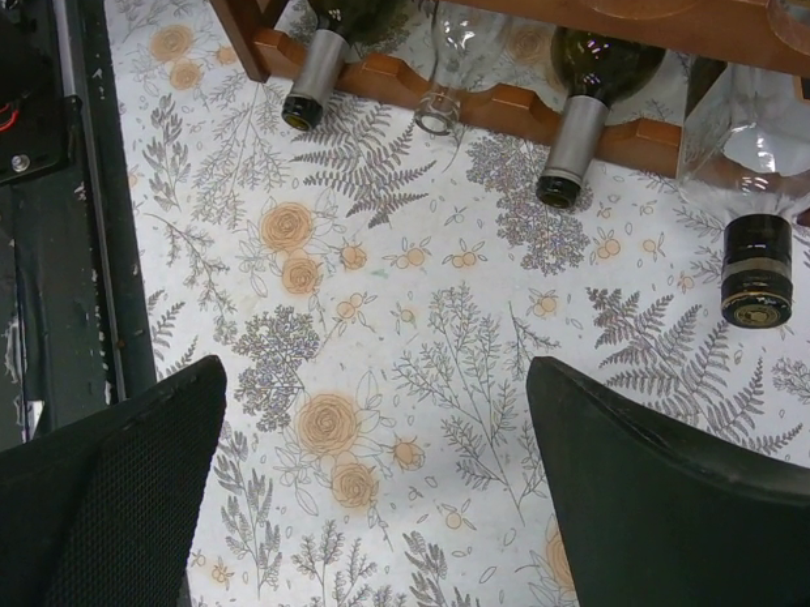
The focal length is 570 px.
| forward reach from the fingertips to the wine rack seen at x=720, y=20 | 19.1 centimetres |
| L/R of the wine rack w.r.t. gripper | right |
| sideways offset of the dark cap seen at x=558, y=189 from fingertips | right 11.3 centimetres |
| the wine bottle seen at x=354, y=7 observed depth | 41.3 centimetres |
| the black cap seen at x=758, y=234 offset left or right of the gripper | right 18.5 centimetres |
